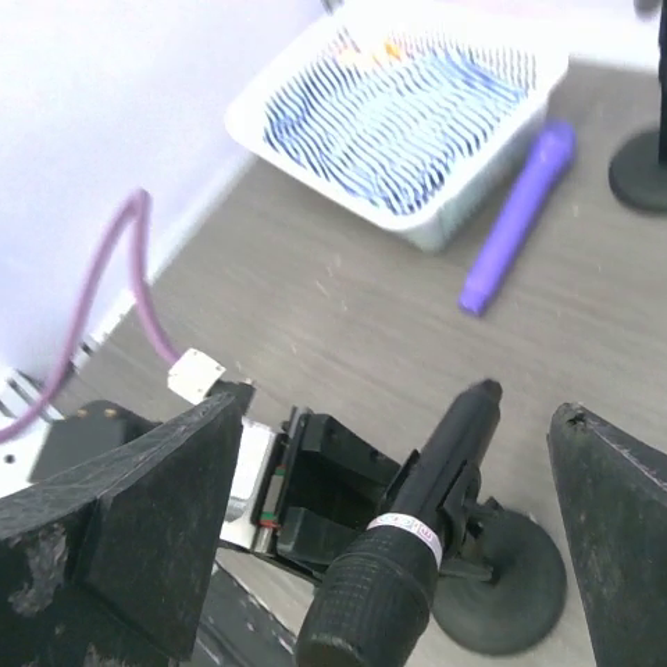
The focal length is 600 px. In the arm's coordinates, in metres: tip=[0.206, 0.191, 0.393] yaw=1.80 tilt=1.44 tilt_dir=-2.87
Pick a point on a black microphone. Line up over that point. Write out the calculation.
Black microphone: at (364, 626)
Going straight down, the gripper lands at: (562, 614)
Offset right in the image ≈ -0.046 m
Offset up in the image ≈ -0.035 m
Image right, in the arm's axes = (cos(yaw), sin(yaw)) = (cos(1.80), sin(1.80)) = (-0.227, 0.974)
Image up, in the arm's axes = (-sin(yaw), cos(yaw)) = (-0.974, -0.227)
Move = offset right * image right + offset up * image up = -0.046 * (-0.227, 0.974) + (-0.035) * (-0.974, -0.227) = (0.045, -0.037) m
Target = tip + move = (0.206, 0.191) + (0.045, -0.037) = (0.251, 0.154) m
Length of the move = sqrt(0.045^2 + (-0.037)^2) = 0.058 m
Lined up already (within 0.02 m)? 0.058 >= 0.02, so no
